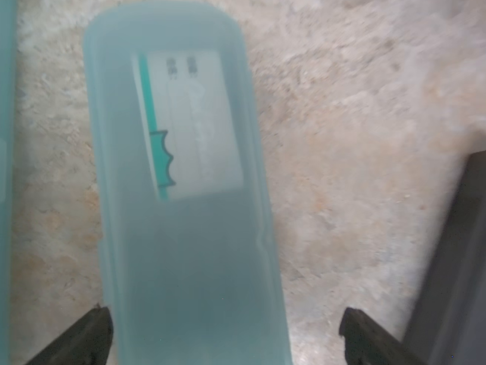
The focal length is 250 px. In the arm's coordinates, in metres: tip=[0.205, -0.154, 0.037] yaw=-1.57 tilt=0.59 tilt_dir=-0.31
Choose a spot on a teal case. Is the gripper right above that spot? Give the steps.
Teal case: at (186, 167)
Going straight down, the gripper lands at: (222, 302)
Gap right in the image ~ -0.016 m
Gap up in the image ~ 0.054 m
Image right, in the arm's axes = (cos(yaw), sin(yaw)) = (cos(-1.57), sin(-1.57)) = (0.001, -1.000)
Image up, in the arm's axes = (-sin(yaw), cos(yaw)) = (1.000, 0.001)
Move = gap right * image right + gap up * image up = -0.016 * (0.001, -1.000) + 0.054 * (1.000, 0.001) = (0.054, 0.016) m
Target = tip + move = (0.205, -0.154) + (0.054, 0.016) = (0.259, -0.138) m
Length of the move = sqrt(0.054**2 + 0.016**2) = 0.056 m
Lined up (within 0.02 m)? 0.056 >= 0.02, so no
